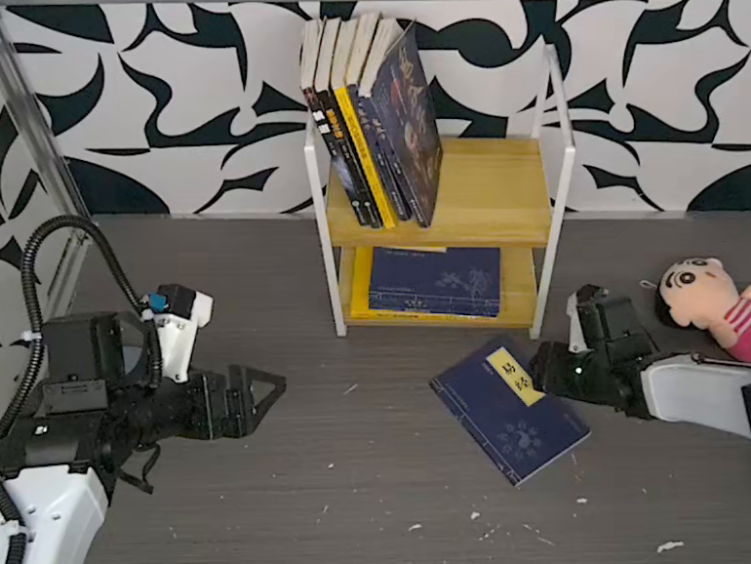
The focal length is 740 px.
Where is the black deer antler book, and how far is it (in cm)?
(353, 163), 86.0 cm
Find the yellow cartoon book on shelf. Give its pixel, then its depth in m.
(362, 305), 1.063 m
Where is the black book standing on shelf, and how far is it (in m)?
(315, 99), 0.800 m
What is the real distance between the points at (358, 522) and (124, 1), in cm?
74.8
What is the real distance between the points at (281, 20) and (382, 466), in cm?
61.4
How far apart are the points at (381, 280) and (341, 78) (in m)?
0.341
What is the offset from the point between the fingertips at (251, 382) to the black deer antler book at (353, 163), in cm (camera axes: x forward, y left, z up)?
6.6, -10.6, 24.7
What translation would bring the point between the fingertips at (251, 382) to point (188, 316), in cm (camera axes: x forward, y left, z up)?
-7.6, 4.5, 7.4
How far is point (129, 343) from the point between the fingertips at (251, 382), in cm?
16.6
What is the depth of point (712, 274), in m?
1.059
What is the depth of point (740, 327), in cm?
103.0
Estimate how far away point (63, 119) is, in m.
1.135
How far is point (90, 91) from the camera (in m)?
1.097
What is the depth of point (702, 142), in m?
1.186
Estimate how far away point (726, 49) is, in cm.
105.0
